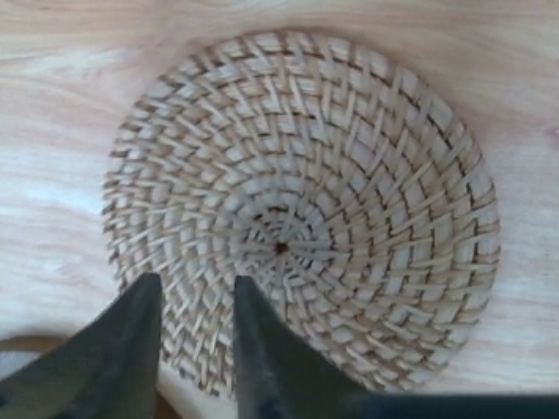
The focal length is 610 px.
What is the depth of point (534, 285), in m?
0.151
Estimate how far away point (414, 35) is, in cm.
14.6
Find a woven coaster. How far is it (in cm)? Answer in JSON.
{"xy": [287, 159], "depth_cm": 15.9}
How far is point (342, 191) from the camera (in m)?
0.157
